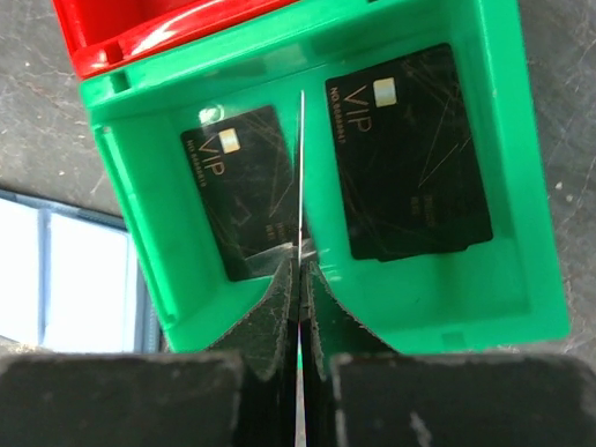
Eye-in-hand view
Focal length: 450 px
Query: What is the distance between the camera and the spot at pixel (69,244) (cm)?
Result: Approximately 27.0 centimeters
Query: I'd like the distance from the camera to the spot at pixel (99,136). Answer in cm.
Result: Approximately 20.1 centimeters
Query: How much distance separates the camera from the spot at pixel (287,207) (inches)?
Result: Approximately 9.1 inches
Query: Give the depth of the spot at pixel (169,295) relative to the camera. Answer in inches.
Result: Approximately 8.5 inches
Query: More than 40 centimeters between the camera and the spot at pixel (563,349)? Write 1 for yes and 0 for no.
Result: 0
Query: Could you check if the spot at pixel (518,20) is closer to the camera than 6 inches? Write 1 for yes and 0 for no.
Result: 1
